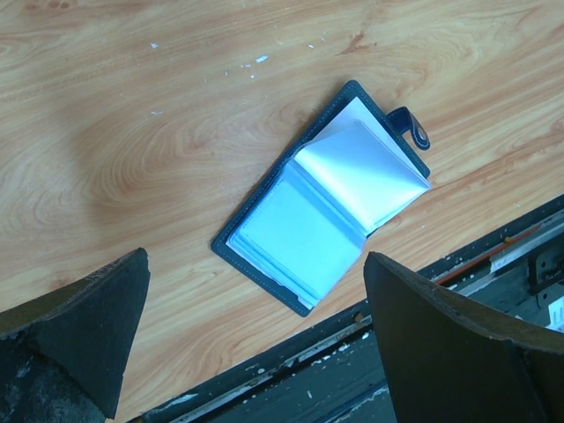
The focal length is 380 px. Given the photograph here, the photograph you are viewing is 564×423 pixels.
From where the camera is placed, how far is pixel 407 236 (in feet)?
1.11

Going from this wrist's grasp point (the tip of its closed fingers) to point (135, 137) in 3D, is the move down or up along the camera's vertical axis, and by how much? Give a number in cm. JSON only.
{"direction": "up", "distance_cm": 6.5}

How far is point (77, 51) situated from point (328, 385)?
320mm

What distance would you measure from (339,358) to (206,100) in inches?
9.60

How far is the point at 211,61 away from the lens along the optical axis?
0.24 meters

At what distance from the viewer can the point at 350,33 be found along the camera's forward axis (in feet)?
0.91

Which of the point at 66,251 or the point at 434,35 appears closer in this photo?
the point at 66,251

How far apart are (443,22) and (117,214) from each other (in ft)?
0.94

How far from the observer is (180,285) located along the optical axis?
265 mm

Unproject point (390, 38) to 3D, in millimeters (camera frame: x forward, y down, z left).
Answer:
(292, -130, -81)

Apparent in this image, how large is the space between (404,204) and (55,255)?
0.809 ft

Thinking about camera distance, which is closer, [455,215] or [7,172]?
[7,172]

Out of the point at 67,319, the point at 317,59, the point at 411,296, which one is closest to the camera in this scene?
the point at 67,319

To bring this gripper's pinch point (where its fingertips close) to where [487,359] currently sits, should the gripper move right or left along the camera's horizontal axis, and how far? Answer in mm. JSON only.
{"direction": "right", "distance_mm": 49}

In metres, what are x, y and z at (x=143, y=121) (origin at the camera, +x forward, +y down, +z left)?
(0.233, -0.056, 0.087)

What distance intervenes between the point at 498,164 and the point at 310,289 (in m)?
0.22

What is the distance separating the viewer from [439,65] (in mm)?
315

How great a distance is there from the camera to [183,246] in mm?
260

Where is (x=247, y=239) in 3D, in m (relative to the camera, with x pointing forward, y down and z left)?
(0.265, 0.019, 0.025)

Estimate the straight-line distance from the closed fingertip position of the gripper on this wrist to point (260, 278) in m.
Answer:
0.14

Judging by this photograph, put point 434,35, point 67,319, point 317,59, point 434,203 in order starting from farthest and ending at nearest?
point 434,203 → point 434,35 → point 317,59 → point 67,319

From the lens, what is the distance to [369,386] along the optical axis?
360 millimetres

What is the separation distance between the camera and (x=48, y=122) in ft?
0.70

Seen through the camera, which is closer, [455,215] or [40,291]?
[40,291]

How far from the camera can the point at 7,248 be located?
216 mm

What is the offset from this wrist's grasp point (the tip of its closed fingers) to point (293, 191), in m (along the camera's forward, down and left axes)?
(0.123, -0.033, -0.018)
